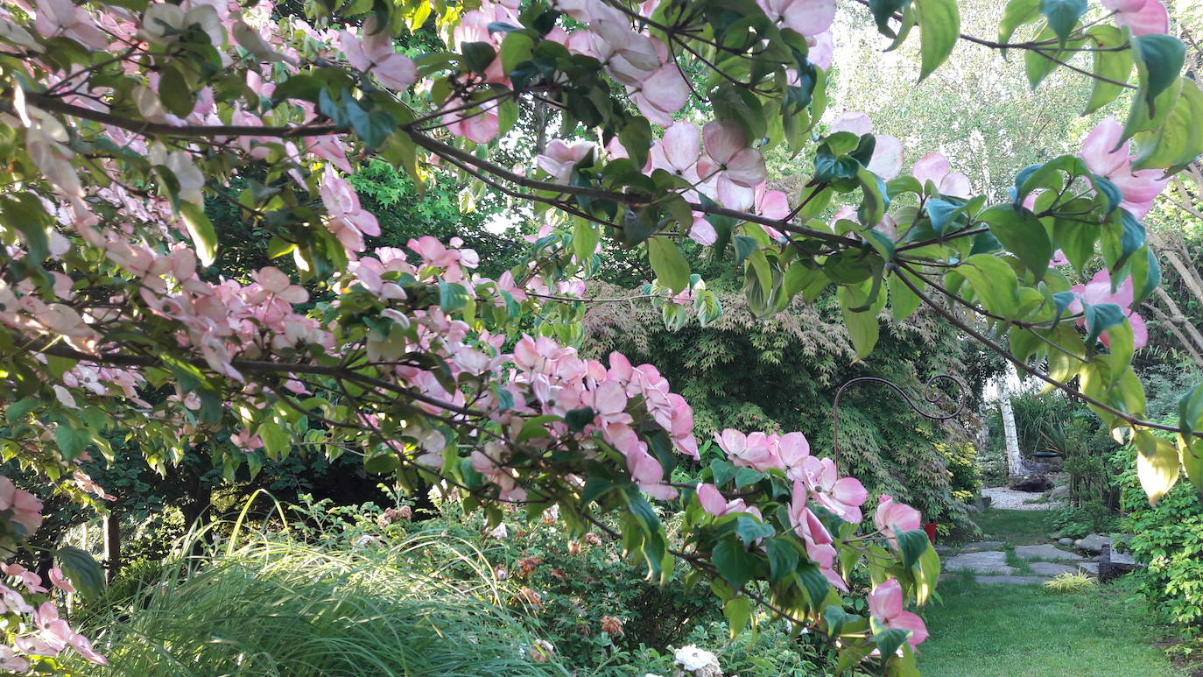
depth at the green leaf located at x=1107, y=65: 88 cm
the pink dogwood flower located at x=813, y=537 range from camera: 91 cm
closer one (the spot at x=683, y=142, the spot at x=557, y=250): The spot at x=683, y=142
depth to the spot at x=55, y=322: 91 cm
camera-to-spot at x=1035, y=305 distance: 91 cm
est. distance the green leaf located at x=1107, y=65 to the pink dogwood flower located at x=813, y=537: 44 cm
